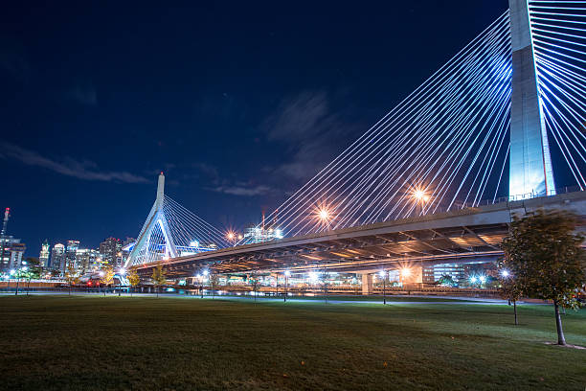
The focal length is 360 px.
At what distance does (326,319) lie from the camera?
17.5 metres

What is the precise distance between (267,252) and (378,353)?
54391mm

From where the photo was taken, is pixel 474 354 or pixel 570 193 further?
pixel 570 193

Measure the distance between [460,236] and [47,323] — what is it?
35813 millimetres

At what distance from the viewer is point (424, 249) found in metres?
53.1

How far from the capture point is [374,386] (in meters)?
6.38

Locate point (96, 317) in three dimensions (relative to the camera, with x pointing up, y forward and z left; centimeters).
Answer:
(-563, 1645, 907)

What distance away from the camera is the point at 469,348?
10.1 metres

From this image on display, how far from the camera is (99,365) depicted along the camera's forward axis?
761 centimetres

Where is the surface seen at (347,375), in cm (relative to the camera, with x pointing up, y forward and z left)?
(-357, 710, -108)

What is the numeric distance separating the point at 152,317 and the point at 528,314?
23625 mm

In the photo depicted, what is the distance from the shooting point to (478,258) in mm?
61625

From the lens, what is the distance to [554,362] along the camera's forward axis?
8586mm

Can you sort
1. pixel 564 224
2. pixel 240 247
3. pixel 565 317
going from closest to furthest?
pixel 564 224 → pixel 565 317 → pixel 240 247

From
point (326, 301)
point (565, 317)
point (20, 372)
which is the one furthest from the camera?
point (326, 301)

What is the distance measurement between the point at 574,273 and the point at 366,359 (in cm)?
717

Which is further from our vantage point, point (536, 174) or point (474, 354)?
point (536, 174)

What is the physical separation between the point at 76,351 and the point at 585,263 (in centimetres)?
1453

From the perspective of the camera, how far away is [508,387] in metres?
6.51

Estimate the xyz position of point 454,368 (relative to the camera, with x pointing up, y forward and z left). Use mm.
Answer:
(-3758, 7762, -3509)

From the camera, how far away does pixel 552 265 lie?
10.7 metres

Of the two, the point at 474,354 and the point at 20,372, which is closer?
the point at 20,372

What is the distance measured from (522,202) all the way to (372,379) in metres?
24.7
